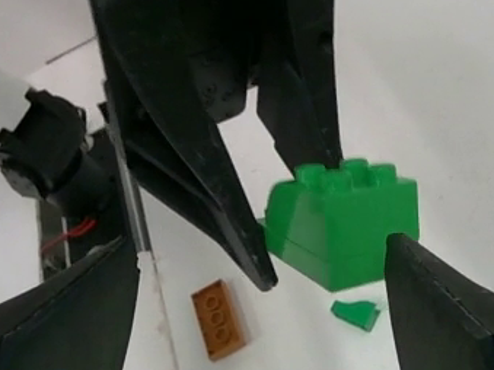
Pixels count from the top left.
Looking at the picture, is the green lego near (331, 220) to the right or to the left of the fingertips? Right.
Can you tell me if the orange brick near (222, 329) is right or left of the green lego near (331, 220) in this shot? Left.
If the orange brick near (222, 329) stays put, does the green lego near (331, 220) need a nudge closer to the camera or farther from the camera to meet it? Farther.
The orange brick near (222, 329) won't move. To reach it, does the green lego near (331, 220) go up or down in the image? Down.
